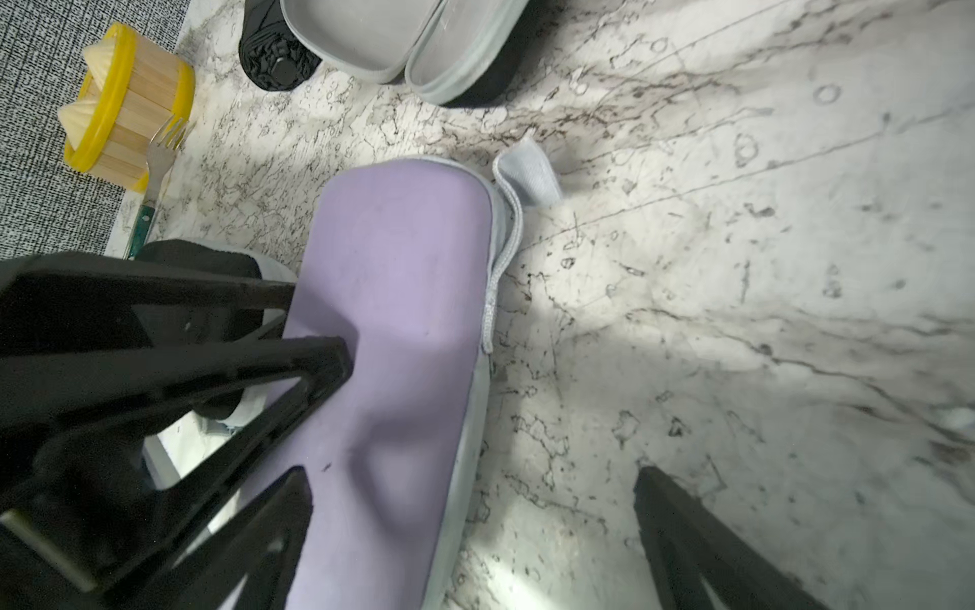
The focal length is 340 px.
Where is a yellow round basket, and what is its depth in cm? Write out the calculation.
Location: (147, 94)
Edges: (98, 177), (160, 47)
Span in the image = √((160 - 98)² + (177 - 47)²) = 144 px
True span ≈ 15.5 cm
Depth = focal length × true span / span in the image = 340 × 15.5 / 144 = 36.6 cm
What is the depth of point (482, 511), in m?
0.131
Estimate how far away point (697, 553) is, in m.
0.071
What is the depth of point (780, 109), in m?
0.106
